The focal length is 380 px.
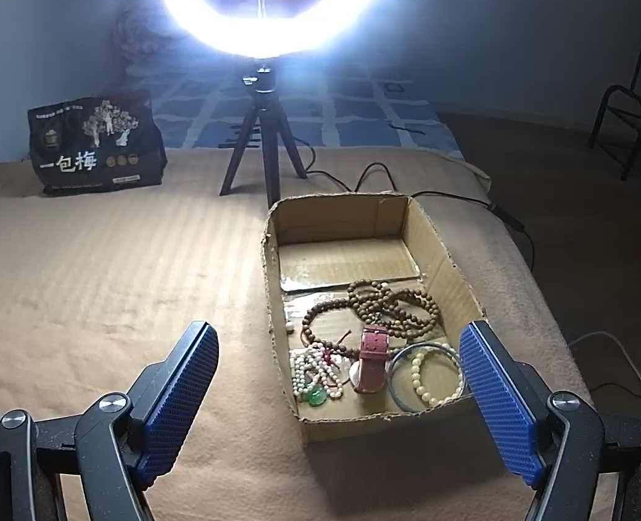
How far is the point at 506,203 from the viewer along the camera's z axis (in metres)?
1.103

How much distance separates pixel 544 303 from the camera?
15.36 inches

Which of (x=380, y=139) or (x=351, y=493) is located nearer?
(x=351, y=493)

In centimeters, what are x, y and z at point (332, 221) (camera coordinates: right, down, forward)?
(1.4, -4.6, 43.7)

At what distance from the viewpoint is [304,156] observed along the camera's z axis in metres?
0.612

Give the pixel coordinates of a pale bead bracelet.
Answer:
[434, 379]

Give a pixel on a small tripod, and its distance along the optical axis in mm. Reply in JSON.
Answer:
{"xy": [271, 148], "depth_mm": 446}

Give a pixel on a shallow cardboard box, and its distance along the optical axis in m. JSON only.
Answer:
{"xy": [449, 271], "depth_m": 0.351}

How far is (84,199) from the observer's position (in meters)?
0.515

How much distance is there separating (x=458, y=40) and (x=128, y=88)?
1352 mm

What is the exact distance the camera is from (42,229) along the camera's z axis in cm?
45.6

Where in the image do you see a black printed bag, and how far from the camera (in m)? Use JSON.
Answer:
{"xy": [94, 154], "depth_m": 0.496}

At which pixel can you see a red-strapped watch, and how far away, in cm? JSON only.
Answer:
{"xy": [372, 357], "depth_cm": 27.2}

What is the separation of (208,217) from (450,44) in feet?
4.814

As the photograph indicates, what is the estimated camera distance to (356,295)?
0.386 m

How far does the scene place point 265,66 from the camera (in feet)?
1.320

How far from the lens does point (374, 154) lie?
0.622 metres

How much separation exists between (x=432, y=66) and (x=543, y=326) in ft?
4.874

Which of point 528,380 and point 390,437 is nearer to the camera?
point 528,380

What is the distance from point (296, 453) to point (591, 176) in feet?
5.254

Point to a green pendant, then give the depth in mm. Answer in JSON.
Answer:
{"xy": [313, 379], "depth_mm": 307}

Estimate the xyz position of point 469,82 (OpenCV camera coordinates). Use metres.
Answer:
(0.688, -0.814, 1.514)

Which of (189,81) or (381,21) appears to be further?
(381,21)
